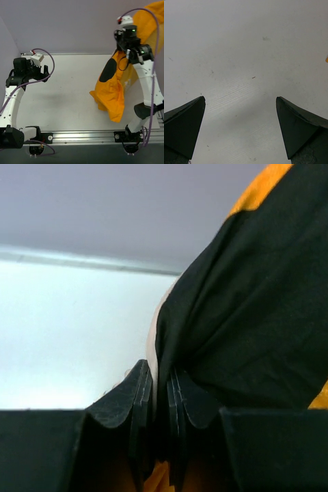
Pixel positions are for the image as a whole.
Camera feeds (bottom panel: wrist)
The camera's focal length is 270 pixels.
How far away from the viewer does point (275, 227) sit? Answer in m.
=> 0.189 metres
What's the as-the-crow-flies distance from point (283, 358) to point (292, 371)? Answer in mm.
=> 12 millimetres
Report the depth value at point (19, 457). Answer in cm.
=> 3.0 centimetres
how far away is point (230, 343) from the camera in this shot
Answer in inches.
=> 7.3 inches
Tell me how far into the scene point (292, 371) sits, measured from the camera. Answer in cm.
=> 19.2 centimetres
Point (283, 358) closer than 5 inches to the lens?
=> No
